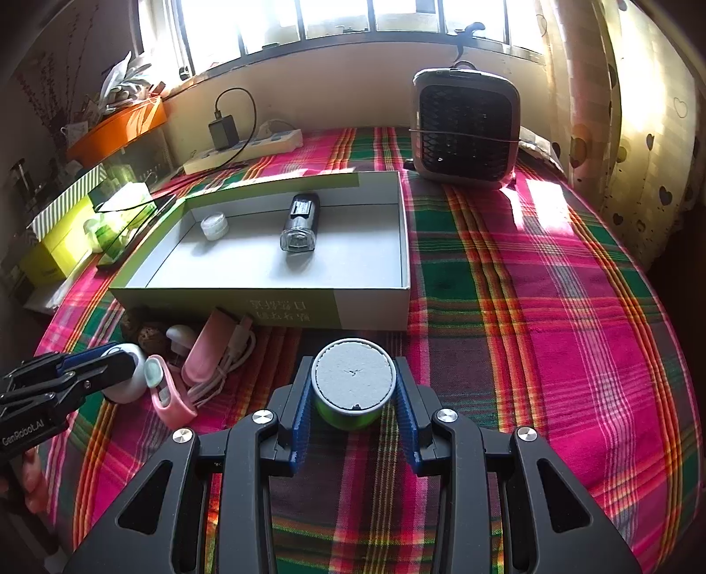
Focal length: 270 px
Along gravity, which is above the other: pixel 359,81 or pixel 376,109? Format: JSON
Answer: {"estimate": "pixel 359,81"}
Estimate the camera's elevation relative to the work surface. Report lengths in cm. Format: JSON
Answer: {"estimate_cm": 13}
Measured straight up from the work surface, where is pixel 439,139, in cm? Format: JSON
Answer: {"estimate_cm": 6}
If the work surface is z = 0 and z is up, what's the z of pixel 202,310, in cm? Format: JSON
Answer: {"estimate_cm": 2}
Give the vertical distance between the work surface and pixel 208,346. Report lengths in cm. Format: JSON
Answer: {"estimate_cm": 2}
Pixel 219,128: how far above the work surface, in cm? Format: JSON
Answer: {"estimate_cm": 7}
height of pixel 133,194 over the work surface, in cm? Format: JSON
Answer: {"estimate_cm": 4}
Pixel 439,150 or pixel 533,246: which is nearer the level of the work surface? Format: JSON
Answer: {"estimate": "pixel 533,246"}
